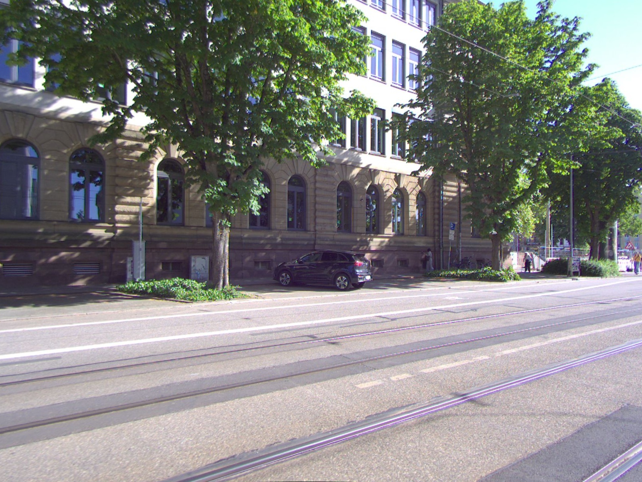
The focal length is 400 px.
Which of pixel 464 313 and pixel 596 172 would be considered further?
pixel 596 172

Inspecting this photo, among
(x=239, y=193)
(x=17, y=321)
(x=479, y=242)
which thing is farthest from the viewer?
(x=479, y=242)

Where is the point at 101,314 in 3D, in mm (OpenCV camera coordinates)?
(-5180, 1655, 9149)

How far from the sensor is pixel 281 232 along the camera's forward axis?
2075 cm

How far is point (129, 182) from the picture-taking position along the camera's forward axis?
16.4 meters

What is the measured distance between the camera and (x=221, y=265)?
42.3 ft

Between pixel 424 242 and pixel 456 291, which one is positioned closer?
pixel 456 291

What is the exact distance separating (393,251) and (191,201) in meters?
12.9

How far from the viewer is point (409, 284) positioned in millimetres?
17239

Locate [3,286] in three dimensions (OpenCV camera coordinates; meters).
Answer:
(-10.95, 1.52, 13.29)

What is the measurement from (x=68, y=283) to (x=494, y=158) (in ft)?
65.3

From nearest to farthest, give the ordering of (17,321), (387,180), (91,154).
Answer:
(17,321) → (91,154) → (387,180)

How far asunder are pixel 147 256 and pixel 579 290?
1761cm

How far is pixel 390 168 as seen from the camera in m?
25.5

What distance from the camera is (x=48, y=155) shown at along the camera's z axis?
14868mm

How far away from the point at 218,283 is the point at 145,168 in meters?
7.26

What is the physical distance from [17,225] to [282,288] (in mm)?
10055

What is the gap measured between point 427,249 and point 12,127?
22.3 metres

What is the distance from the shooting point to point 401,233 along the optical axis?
25954 millimetres

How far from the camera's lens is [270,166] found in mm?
20440

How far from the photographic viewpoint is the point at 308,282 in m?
17.5

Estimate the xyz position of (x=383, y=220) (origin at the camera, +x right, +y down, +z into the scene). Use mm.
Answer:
(3952, -1247, 25061)

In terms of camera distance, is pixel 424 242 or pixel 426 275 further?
pixel 424 242
